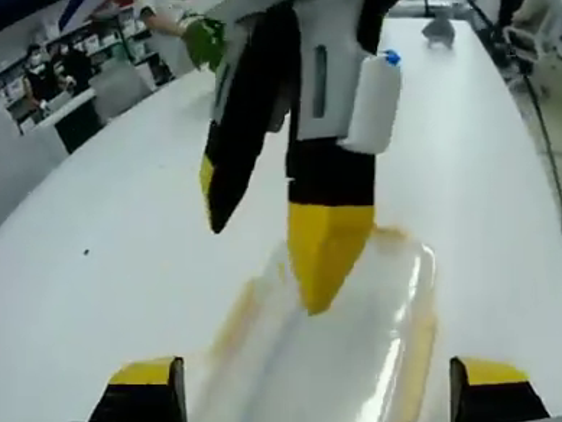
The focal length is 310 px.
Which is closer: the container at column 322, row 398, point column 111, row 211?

The container at column 322, row 398

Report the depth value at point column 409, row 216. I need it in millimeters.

Approx. 301 mm

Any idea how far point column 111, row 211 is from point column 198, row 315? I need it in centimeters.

Approx. 30.2 cm

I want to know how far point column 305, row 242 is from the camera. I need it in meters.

Approx. 0.107 m

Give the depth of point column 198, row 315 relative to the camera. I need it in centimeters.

Approx. 27.2 cm

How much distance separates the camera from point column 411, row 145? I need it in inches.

Approx. 15.7 in

